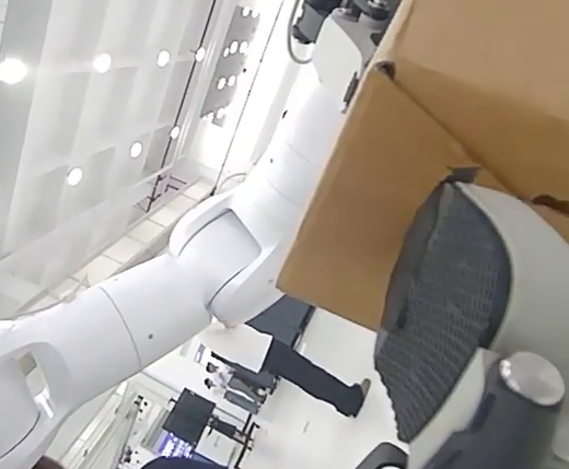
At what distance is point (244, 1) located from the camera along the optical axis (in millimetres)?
6385

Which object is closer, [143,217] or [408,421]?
[408,421]

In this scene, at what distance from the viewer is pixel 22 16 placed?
13.428 ft

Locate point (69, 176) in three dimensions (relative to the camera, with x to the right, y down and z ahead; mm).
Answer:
(-2317, -630, 5313)

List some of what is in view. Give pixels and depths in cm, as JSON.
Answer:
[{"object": "carton", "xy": [566, 113], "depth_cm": 10.2}]

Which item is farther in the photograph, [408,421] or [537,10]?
[537,10]

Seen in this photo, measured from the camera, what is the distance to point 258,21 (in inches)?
252.74

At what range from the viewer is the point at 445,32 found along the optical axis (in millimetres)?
110

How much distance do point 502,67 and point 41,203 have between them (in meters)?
5.622

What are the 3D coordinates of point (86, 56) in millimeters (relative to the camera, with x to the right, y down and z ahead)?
(-1971, -1781, 4829)

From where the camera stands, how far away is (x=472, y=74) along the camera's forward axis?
0.102 meters

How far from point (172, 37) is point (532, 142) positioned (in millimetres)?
6324

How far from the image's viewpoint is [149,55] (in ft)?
18.515

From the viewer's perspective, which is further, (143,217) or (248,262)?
(143,217)

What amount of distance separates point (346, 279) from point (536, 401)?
0.237 feet

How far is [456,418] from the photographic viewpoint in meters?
0.078

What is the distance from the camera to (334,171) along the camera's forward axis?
0.123 m

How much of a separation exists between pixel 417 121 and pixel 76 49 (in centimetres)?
530.6
